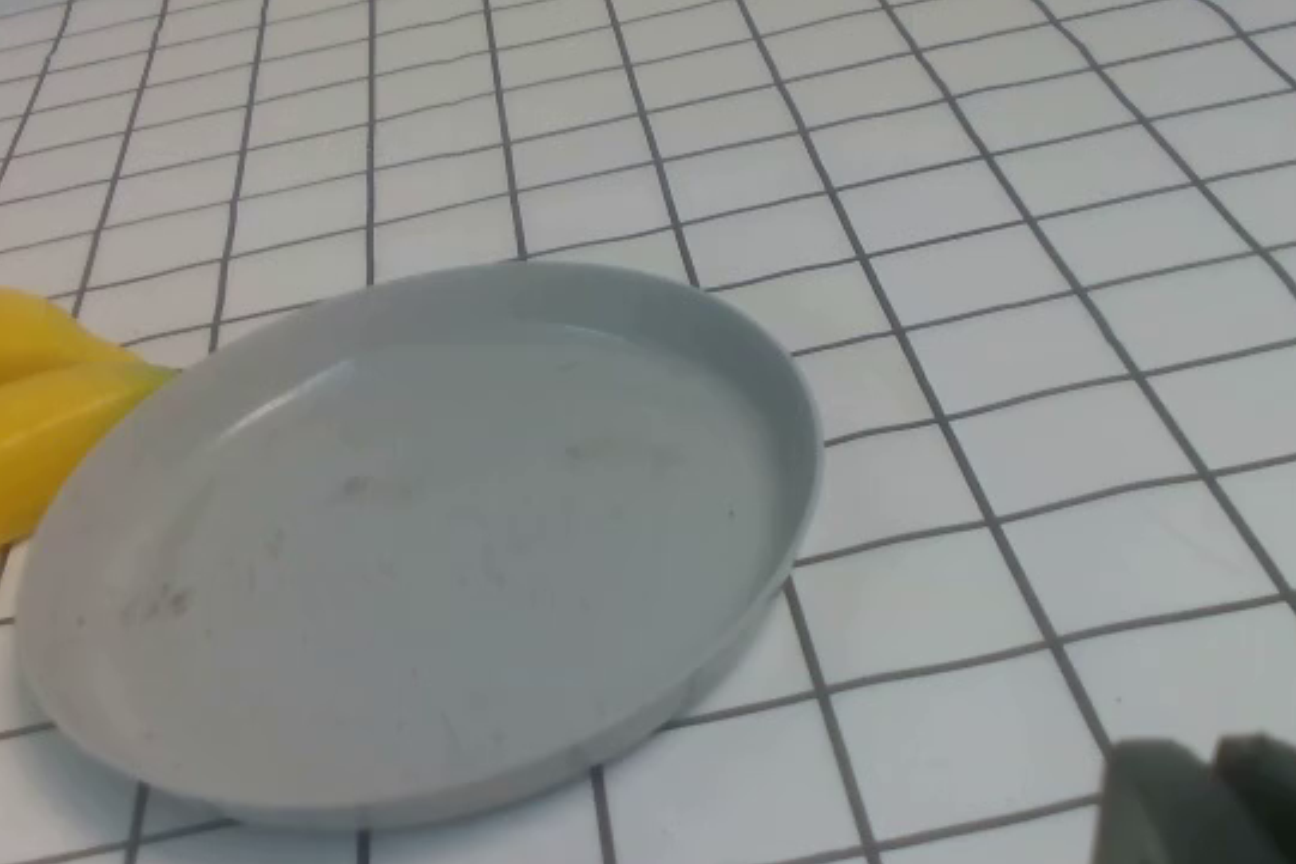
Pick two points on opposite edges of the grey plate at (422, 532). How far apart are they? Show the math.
True span ~ 18.8 cm
Edge pixels: (20, 669), (820, 434)
Span in pixels = sqrt((820 - 20)**2 + (669 - 434)**2) = 834 px
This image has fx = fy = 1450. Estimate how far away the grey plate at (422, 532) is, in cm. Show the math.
Distance from the camera = focal length * true span / span in pixels = 1450 * 18.8 / 834 = 32.7 cm
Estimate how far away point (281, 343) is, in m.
0.409
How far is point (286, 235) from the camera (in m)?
0.496
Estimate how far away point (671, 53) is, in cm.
54.9
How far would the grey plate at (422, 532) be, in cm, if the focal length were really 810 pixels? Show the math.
Distance from the camera = focal length * true span / span in pixels = 810 * 18.8 / 834 = 18.3 cm
